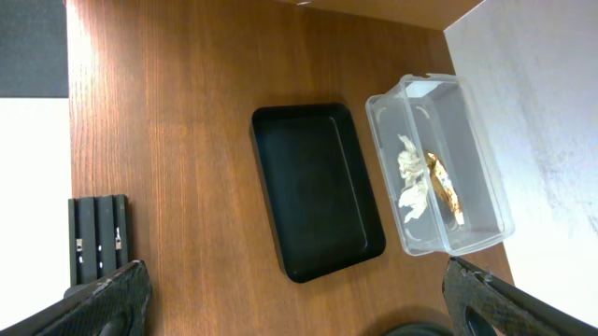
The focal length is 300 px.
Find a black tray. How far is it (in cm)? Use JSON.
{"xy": [322, 209], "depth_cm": 51.1}
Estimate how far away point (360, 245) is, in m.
0.525
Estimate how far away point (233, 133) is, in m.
0.480
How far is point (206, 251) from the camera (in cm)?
42.3
